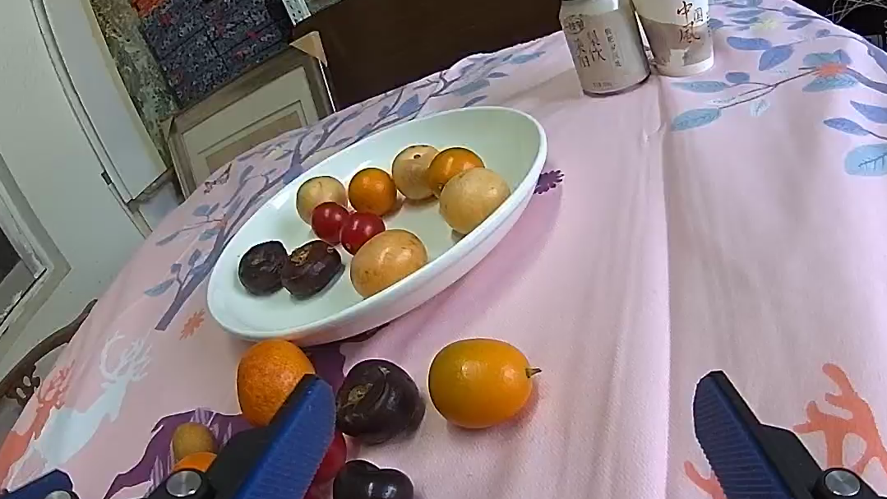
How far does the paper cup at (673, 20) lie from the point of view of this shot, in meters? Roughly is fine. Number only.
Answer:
0.37
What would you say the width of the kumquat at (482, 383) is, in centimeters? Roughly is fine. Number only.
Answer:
4
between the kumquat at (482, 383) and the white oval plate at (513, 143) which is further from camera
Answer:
white oval plate
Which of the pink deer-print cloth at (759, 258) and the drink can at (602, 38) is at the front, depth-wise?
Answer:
pink deer-print cloth
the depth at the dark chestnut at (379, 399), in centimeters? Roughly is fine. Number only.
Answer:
20
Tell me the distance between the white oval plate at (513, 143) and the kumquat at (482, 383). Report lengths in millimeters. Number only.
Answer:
204
